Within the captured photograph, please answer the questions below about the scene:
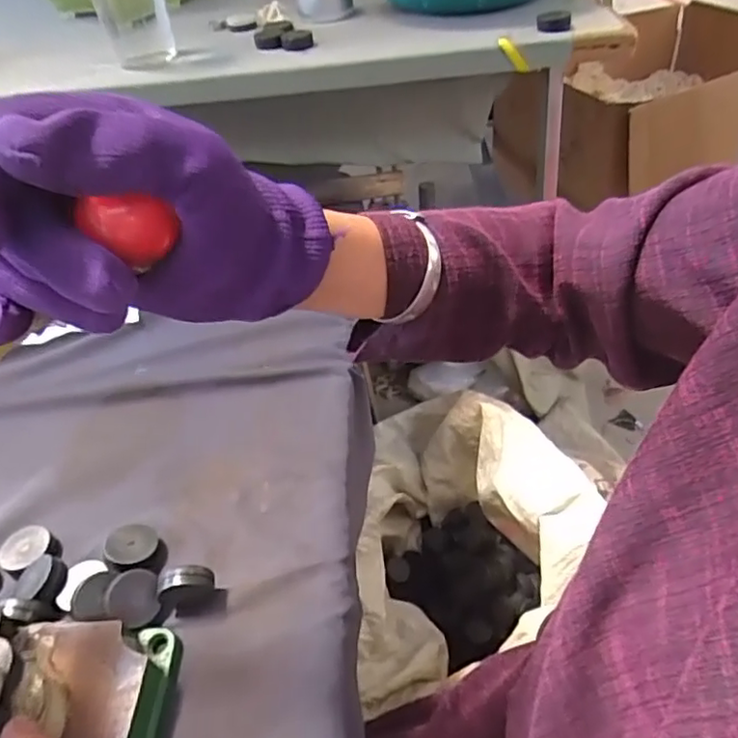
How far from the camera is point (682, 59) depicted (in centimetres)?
158.5

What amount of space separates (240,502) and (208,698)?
12.6 cm

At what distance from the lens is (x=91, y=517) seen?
1.501 ft

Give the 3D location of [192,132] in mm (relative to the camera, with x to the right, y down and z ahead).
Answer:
(-59, -79, 200)

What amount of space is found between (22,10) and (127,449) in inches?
47.67

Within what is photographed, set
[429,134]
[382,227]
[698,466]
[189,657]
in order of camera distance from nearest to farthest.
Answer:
[698,466]
[382,227]
[189,657]
[429,134]

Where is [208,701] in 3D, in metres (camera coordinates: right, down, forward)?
(-0.089, 0.186, 0.364)

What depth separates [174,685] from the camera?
376 millimetres

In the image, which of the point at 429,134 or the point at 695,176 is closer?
the point at 695,176

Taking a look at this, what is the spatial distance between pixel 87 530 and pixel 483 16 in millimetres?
616

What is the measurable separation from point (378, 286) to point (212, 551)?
0.240m

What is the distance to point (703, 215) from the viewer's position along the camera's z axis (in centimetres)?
27.2

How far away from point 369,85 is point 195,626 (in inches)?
19.44

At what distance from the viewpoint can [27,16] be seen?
1.252 meters

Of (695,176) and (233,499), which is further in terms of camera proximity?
(233,499)

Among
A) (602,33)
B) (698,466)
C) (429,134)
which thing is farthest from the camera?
(429,134)

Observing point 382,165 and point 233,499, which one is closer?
point 233,499

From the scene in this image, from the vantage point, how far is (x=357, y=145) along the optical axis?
29.33 inches

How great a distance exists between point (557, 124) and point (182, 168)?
0.702 m

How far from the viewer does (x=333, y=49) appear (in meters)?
0.603

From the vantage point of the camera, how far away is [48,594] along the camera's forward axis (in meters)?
0.410

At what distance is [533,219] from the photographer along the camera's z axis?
346mm

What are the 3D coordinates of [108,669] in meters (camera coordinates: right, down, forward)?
(-0.141, 0.162, 0.355)
